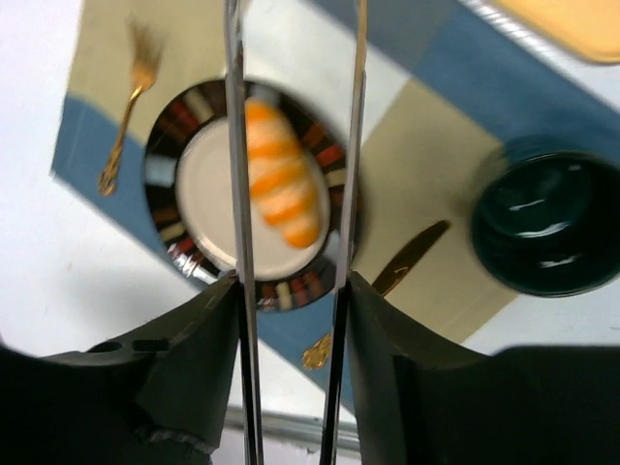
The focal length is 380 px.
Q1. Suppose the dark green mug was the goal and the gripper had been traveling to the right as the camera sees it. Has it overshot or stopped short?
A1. Stopped short

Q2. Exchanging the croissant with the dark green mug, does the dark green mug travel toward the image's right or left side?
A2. Left

